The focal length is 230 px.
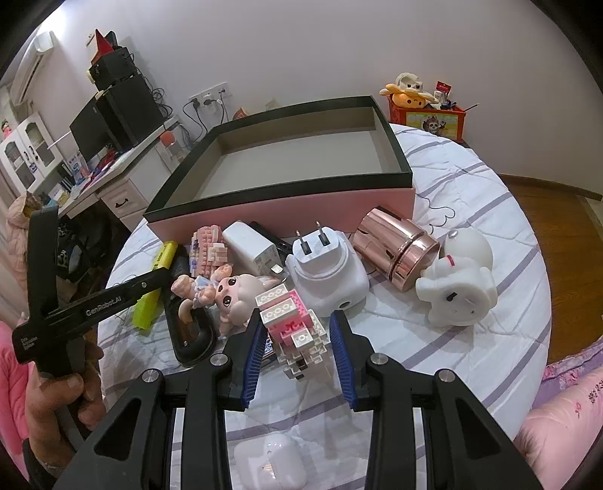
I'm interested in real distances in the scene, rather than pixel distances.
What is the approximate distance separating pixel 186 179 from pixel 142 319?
0.669 feet

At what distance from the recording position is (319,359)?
107 millimetres

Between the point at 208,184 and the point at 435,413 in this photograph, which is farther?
the point at 208,184

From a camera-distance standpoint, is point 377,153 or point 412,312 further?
point 377,153

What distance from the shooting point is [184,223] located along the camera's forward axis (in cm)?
22.0

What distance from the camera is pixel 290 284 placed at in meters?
0.18

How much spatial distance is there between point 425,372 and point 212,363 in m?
0.12

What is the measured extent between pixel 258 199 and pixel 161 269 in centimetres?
11.8

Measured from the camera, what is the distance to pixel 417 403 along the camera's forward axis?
0.200ft

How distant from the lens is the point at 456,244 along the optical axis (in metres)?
0.12

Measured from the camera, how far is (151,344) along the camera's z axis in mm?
181

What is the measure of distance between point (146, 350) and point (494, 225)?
35.7 centimetres

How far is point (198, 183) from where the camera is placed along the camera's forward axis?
1.053 ft

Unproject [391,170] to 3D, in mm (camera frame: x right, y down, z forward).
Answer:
(101, -95, 223)

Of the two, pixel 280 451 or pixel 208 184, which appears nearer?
pixel 280 451

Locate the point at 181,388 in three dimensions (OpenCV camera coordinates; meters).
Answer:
(-0.040, 0.044, 0.063)

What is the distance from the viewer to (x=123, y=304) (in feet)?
0.44

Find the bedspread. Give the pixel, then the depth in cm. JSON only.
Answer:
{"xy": [470, 339], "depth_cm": 11.9}
